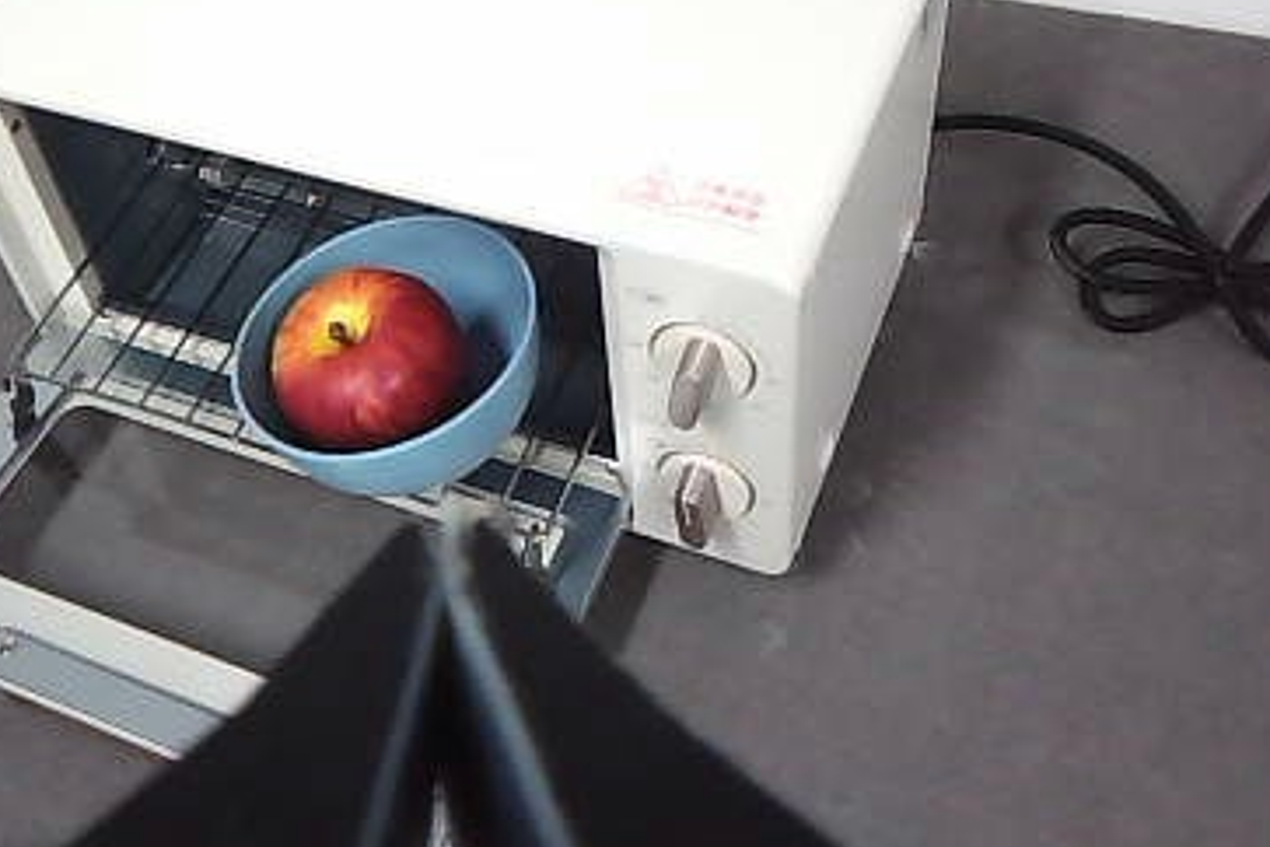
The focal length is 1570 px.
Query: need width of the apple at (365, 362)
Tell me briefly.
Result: In reality, the apple at (365, 362) is 0.069 meters wide.
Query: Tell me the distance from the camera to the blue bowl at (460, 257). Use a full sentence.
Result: Seen from the camera, the blue bowl at (460, 257) lies at a depth of 0.610 meters.
